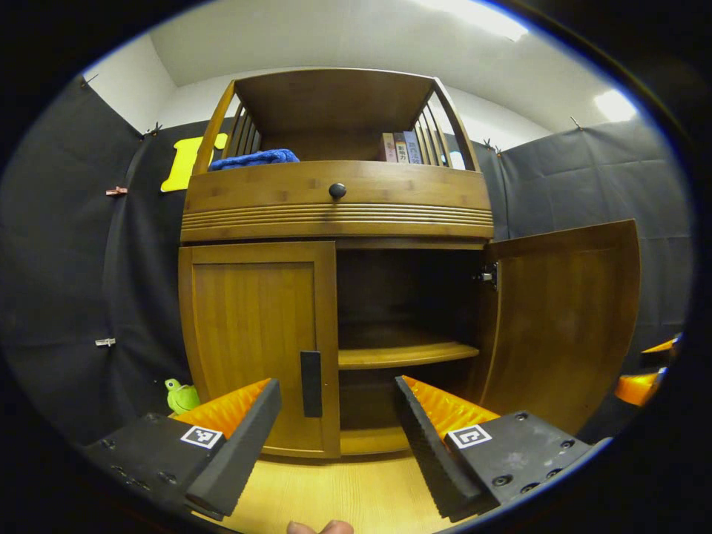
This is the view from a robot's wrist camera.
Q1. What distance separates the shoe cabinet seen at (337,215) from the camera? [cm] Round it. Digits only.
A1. 36

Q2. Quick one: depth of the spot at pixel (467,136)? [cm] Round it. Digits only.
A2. 40

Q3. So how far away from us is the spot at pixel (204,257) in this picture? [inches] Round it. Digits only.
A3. 13

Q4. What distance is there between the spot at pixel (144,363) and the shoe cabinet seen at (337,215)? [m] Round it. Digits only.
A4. 1.04

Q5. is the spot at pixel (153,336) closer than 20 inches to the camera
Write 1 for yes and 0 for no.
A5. 0

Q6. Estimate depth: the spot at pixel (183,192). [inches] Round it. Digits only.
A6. 28

